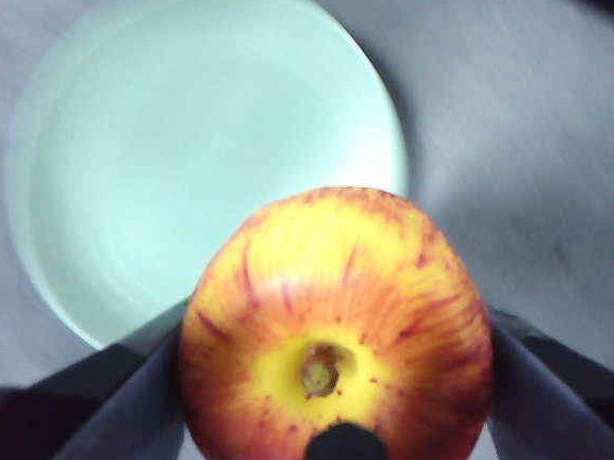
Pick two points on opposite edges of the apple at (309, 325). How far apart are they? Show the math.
Real size ≈ 6.4 cm
Opposite edges: (182, 325), (490, 325)
Size in pixels = 490 − 182 = 308 px
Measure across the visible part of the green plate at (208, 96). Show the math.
Real size ≈ 22.0 cm
Opposite edges: (10, 221), (356, 44)
Size in pixels = √((356 − 10)² + (221 − 44)²) = 389 px
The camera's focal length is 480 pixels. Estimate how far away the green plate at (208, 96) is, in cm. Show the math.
Depth = focal length × real size / size in pixels = 480 × 22.0 / 389 = 27.1 cm
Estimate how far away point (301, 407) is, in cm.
9.0
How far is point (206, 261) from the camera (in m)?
0.259
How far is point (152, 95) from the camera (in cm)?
28.1
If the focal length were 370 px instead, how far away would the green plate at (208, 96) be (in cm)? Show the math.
Depth = focal length × real size / size in pixels = 370 × 22.0 / 389 = 20.9 cm
